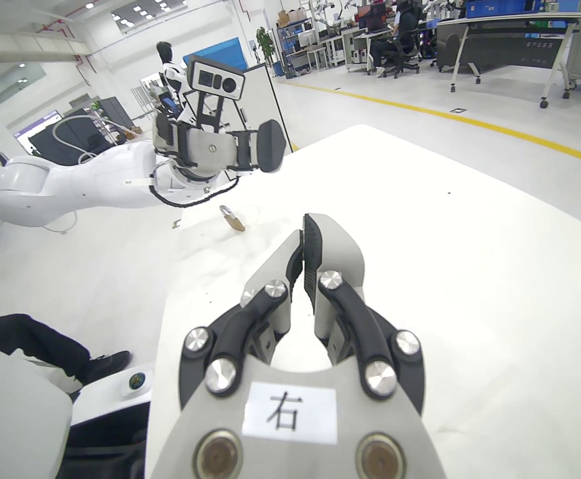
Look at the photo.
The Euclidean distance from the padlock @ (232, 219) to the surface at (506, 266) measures 42.8 centimeters.
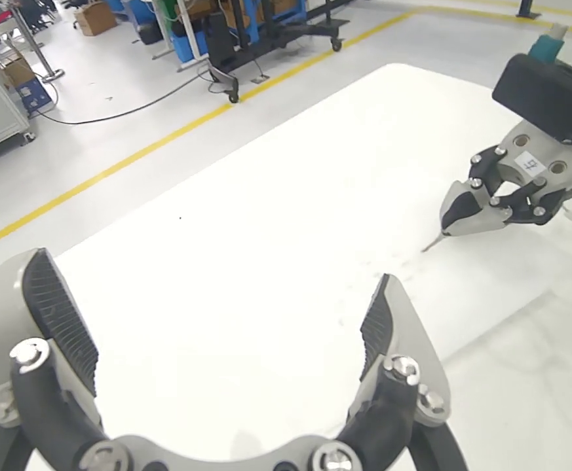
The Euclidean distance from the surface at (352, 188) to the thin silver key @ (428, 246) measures 13.4 centimeters.
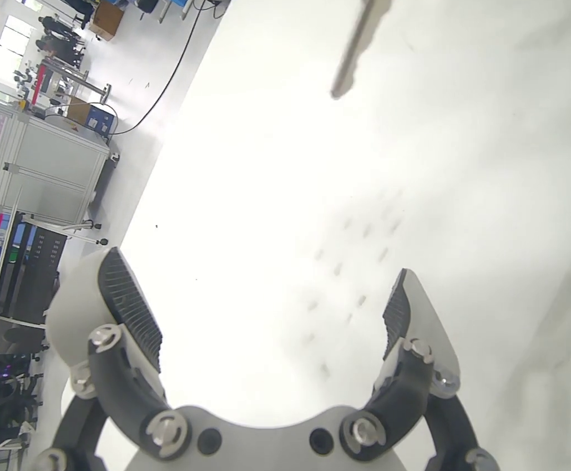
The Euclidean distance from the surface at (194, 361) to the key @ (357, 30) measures 31.9 centimeters.
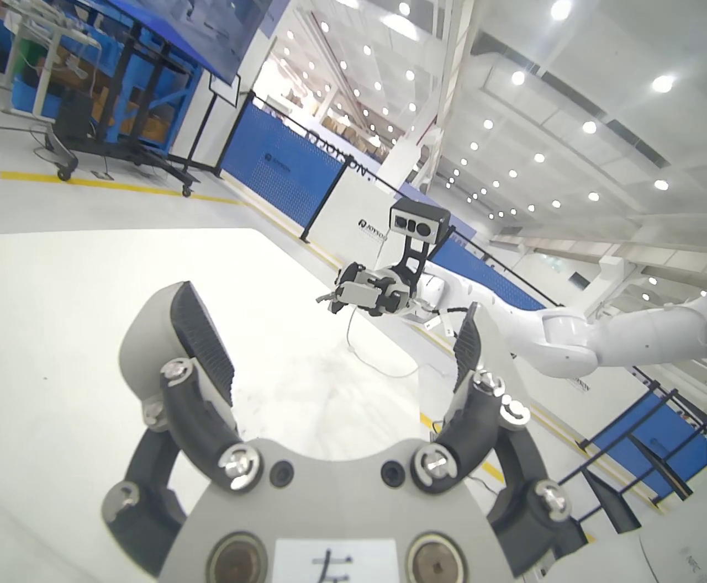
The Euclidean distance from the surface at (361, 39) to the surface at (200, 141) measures 372.1 centimeters.
